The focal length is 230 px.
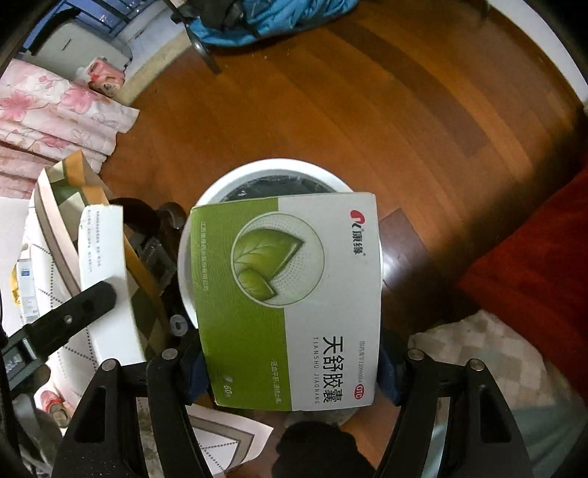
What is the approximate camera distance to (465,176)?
1.329ft

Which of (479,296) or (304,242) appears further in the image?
(479,296)

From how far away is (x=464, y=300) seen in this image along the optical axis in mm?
411

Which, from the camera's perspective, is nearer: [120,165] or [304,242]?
[304,242]

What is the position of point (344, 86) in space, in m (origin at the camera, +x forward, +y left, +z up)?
(0.476, -0.140, 0.432)

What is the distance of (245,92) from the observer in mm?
548

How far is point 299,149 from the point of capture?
0.509m

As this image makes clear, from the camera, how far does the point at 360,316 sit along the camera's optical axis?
77 mm

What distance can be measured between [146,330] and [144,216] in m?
0.287

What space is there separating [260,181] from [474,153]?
537 mm

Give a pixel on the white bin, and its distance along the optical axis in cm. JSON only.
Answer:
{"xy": [206, 194], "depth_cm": 26.2}

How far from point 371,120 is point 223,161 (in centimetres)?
39.7

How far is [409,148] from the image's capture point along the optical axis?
0.442 meters

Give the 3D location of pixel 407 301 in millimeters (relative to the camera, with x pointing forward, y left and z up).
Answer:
(450, -256, -113)

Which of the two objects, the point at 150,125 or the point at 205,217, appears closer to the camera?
the point at 205,217

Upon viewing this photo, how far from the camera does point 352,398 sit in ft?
0.253

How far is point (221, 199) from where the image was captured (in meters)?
0.272

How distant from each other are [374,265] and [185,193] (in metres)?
0.639
